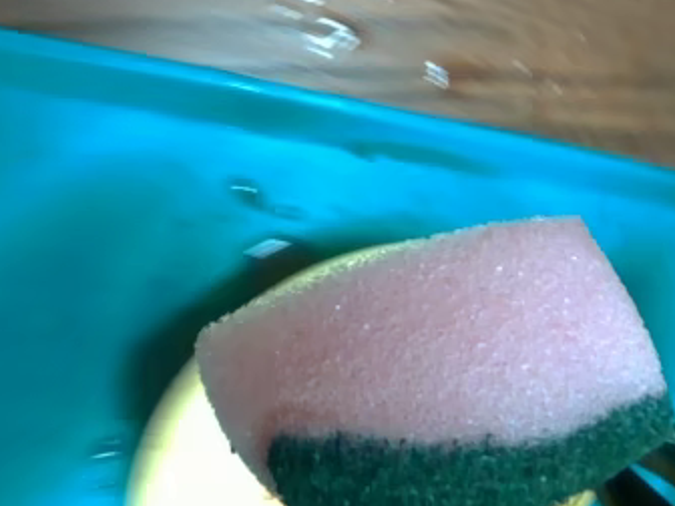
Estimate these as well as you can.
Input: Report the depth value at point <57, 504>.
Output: about 229 millimeters
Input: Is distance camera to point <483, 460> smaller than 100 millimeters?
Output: yes
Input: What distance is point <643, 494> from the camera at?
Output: about 259 millimeters
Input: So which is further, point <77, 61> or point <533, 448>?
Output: point <77, 61>
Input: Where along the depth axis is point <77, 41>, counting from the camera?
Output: about 211 millimeters
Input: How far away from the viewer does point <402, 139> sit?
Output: about 239 millimeters
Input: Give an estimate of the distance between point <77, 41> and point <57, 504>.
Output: about 152 millimeters
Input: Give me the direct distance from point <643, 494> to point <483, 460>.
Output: about 238 millimeters
